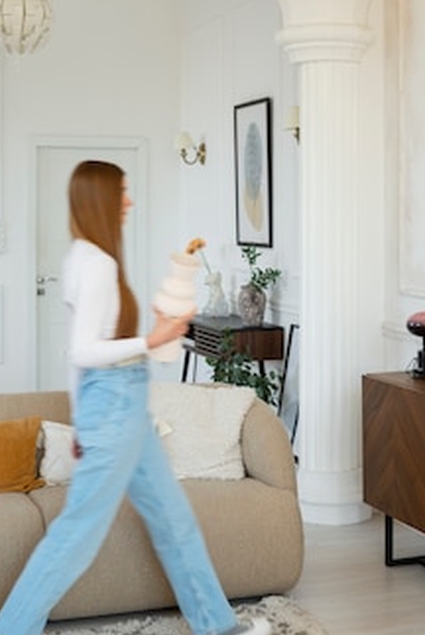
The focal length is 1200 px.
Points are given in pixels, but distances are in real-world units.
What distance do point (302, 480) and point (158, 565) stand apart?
1622 mm

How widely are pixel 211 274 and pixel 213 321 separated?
627 mm

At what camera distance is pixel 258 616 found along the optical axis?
14.0ft

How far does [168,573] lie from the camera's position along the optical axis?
12.8 ft

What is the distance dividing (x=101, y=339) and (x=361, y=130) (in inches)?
98.6

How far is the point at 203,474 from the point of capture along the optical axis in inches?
177

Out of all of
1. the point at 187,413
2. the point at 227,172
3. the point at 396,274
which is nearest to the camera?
the point at 187,413

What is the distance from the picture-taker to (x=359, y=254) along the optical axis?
5696 mm

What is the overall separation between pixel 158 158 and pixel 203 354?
2.43 meters

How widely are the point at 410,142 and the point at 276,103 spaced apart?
5.90ft

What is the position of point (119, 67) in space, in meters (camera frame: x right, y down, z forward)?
(-0.70, -1.85, 8.87)

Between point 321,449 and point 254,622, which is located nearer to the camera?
point 254,622

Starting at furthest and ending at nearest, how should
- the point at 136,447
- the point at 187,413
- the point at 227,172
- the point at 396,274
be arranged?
the point at 227,172 > the point at 396,274 > the point at 187,413 > the point at 136,447

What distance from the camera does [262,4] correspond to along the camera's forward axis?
7307 mm

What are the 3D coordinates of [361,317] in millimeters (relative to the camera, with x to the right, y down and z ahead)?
(704, 1, 5701)

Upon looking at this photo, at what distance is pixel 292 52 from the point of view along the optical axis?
562cm

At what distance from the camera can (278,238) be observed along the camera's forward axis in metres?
7.19

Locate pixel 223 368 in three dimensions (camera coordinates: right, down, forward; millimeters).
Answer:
(61, 279, 6676)

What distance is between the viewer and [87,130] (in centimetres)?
882

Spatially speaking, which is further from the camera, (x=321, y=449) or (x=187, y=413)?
(x=321, y=449)

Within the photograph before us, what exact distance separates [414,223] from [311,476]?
1282mm

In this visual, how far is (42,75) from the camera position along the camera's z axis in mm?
8677

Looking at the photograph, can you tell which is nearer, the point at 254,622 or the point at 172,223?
the point at 254,622
